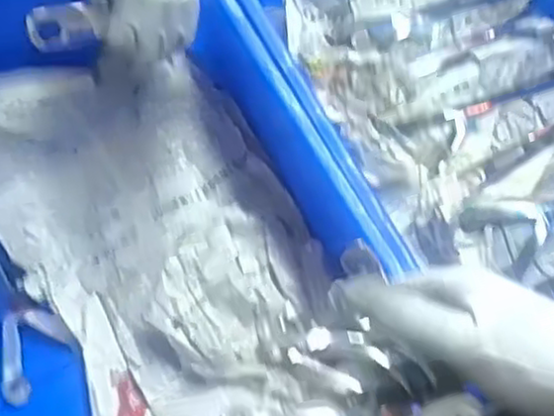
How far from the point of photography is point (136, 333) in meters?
0.72

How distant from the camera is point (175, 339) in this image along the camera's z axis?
0.67m

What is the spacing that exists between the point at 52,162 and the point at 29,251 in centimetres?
9.1

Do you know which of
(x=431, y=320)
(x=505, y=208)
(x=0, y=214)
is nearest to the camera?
(x=431, y=320)

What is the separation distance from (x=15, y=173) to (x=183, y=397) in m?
0.28

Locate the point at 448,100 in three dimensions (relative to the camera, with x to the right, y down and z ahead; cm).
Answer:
(18.0, -11.2, 73.8)

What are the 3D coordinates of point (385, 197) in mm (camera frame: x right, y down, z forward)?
(109, -10, 713)

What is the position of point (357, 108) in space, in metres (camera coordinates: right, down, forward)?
(0.078, -0.096, 0.690)

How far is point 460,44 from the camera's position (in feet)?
2.51

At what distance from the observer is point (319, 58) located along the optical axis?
2.345ft

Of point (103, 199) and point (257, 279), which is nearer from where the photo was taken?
point (257, 279)

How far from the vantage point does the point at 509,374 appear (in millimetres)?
289

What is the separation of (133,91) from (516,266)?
42.8 centimetres

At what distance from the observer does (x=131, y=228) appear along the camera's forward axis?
0.75m

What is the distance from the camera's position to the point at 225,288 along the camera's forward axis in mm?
687

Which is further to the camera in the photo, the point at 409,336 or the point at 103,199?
the point at 103,199

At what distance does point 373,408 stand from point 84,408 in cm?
44.8

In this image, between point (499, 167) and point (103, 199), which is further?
point (103, 199)

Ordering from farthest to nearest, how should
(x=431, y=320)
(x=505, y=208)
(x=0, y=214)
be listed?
(x=0, y=214) > (x=505, y=208) > (x=431, y=320)

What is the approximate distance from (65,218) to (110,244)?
5.4 cm

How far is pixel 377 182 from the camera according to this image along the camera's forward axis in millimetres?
705

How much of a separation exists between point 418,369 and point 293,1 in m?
0.52

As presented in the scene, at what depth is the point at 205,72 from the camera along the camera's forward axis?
0.77 meters
